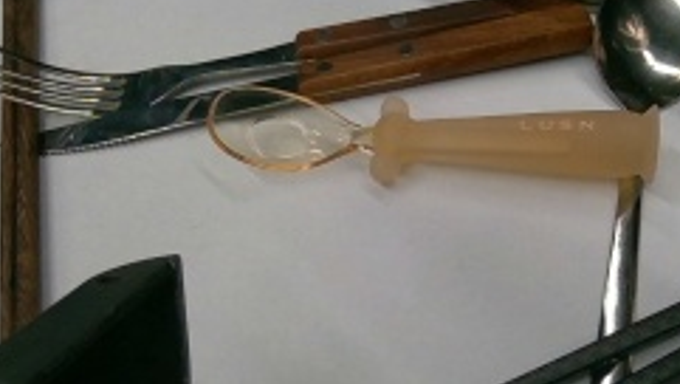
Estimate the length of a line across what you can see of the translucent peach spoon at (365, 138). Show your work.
Actual size ≈ 13.7 cm
Edges: (209, 130), (655, 153)
Apparent size = √((655 − 209)² + (153 − 130)²) = 447 px
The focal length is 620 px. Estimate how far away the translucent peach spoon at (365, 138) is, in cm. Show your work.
Distance = focal length × actual size / apparent size = 620 × 13.7 / 447 = 19.0 cm
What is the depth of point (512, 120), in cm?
16.8
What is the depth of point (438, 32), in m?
0.205
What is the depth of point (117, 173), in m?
0.196
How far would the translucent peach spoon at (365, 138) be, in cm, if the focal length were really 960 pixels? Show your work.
Distance = focal length × actual size / apparent size = 960 × 13.7 / 447 = 29.4 cm
